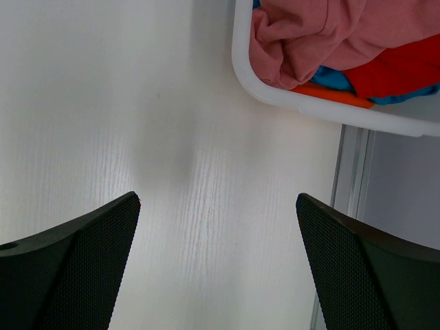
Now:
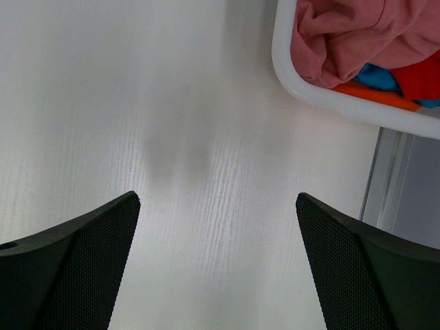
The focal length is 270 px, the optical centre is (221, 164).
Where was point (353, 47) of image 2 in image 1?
[305, 51]
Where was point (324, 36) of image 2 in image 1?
[279, 42]
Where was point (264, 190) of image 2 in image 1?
[237, 189]
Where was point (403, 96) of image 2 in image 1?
[357, 95]
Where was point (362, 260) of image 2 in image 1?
on the gripper
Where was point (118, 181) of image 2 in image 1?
[93, 188]
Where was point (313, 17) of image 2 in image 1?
[267, 25]
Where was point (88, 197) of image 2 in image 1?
[63, 206]
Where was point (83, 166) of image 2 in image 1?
[57, 175]
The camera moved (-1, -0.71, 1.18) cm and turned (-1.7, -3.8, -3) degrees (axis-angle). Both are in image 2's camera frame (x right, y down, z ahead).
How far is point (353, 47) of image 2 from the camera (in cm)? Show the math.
Match in image 1: (305, 51)
Lens distortion: small
Without the rotation = (305, 51) rotated by (1.7, 3.8, 3) degrees = (333, 44)
Shift in x = 333 - 353 = -20 px
Pixels from centre = 333 - 221 = 112 px
Depth = (focal length · move right - pixels from centre · move ahead) / shift = (270 · (-1) - 112 · 1.18) / (-20) = (-270 - 132.16) / (-20) = -402.16 / (-20) = 20.1 cm
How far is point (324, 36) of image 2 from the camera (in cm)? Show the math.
Match in image 1: (279, 42)
Lens distortion: small
Without the rotation = (279, 42) rotated by (1.7, 3.8, 3) degrees = (306, 34)
Shift in x = 306 - 324 = -18 px
Pixels from centre = 306 - 221 = 85 px
Depth = (focal length · move right - pixels from centre · move ahead) / shift = (270 · (-1) - 85 · 1.18) / (-18) = (-270 - 100.3) / (-18) = -370.3 / (-18) = 20.6 cm
